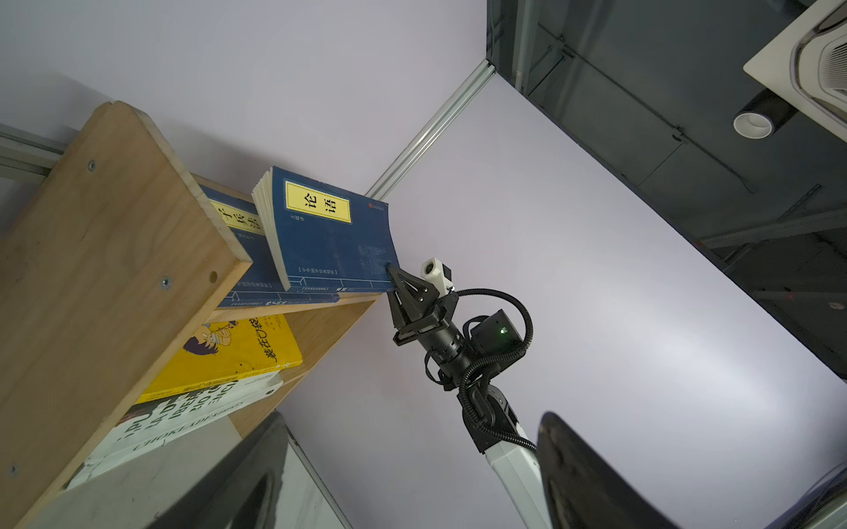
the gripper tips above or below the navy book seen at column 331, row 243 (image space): Below
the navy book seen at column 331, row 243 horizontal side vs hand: Left
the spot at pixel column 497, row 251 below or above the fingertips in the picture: Above
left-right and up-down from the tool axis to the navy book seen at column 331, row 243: 9.7 centimeters left, 5.4 centimeters down
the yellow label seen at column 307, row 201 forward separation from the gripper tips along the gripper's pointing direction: 28.0 centimeters
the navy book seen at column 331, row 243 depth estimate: 35.5 centimeters
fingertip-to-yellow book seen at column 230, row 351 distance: 33.2 centimeters
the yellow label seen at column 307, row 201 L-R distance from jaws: 12.2 centimeters left
